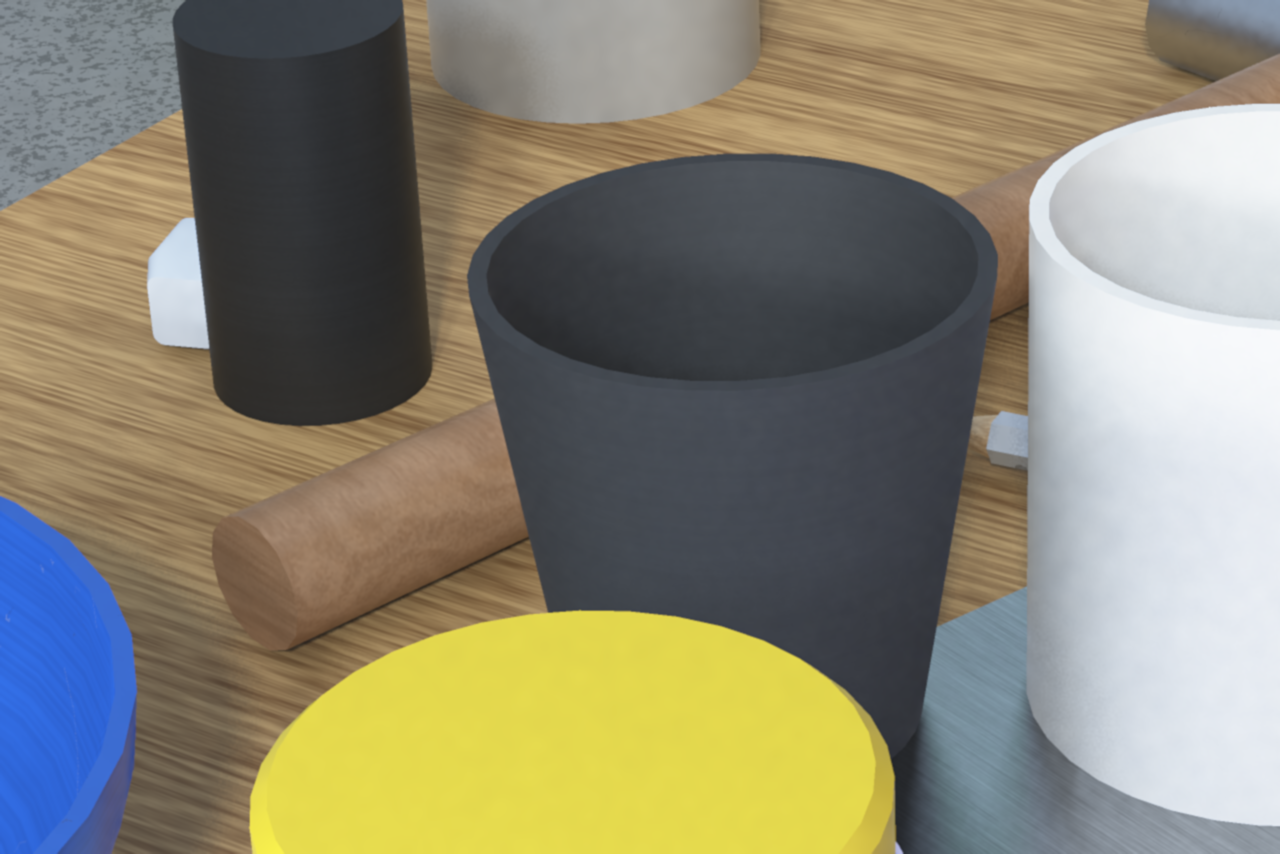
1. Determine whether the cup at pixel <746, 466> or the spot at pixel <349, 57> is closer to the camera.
cup at pixel <746, 466>
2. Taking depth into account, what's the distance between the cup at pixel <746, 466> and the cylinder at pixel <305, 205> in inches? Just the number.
6.6
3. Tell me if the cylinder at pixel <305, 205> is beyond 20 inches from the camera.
Yes.
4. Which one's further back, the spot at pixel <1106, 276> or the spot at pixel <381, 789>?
spot at pixel <1106, 276>
